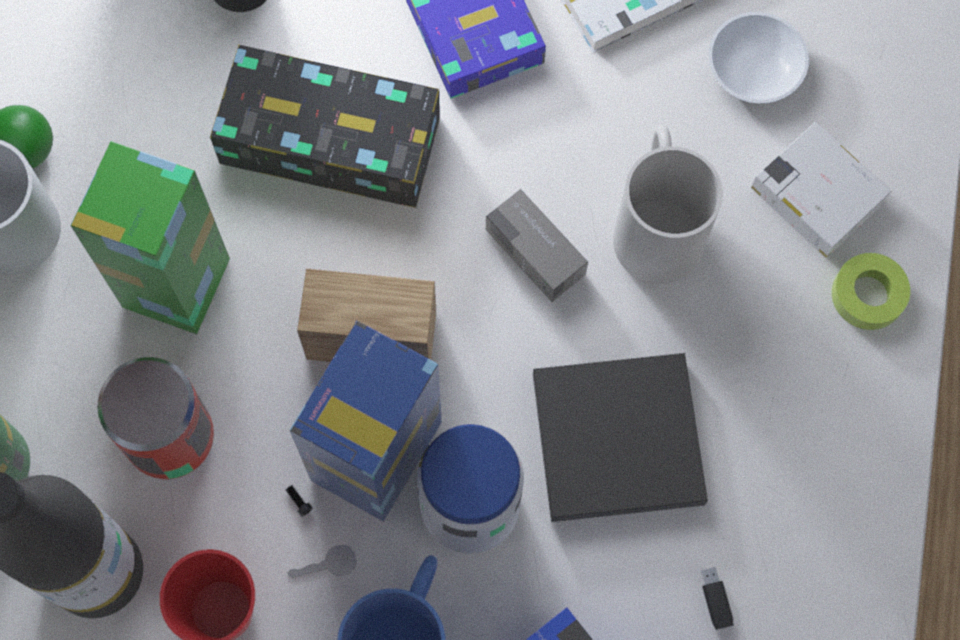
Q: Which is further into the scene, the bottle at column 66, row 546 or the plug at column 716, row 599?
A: The plug
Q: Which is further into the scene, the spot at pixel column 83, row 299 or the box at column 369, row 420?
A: The spot at pixel column 83, row 299
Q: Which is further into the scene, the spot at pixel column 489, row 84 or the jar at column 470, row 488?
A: The spot at pixel column 489, row 84
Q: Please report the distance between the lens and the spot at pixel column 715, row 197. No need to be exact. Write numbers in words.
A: One hundred thirty-three centimetres
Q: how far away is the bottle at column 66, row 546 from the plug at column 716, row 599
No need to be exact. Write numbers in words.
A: Fifty-one centimetres
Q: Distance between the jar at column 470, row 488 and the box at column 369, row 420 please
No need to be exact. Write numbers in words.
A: Ten centimetres
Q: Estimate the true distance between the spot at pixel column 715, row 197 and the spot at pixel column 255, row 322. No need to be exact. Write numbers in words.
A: Forty centimetres
